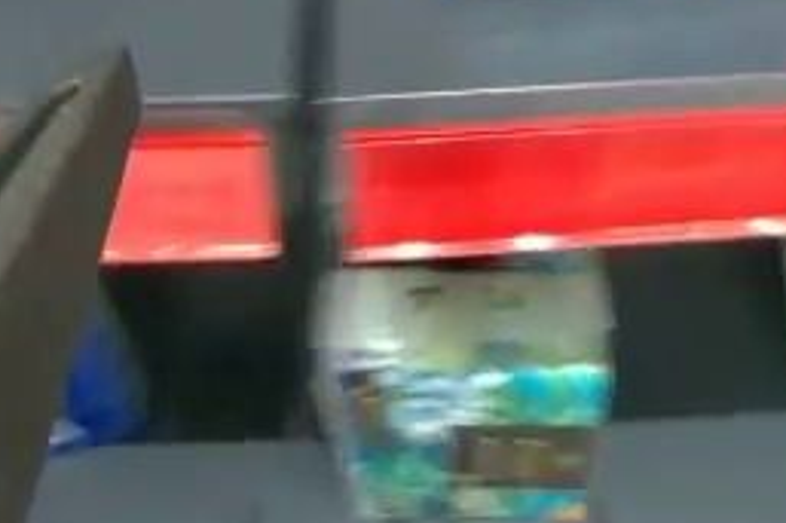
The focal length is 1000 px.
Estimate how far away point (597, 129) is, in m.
0.283
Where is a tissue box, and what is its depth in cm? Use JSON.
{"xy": [463, 350], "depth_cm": 47.5}
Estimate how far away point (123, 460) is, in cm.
65.6
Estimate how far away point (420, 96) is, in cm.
28.5
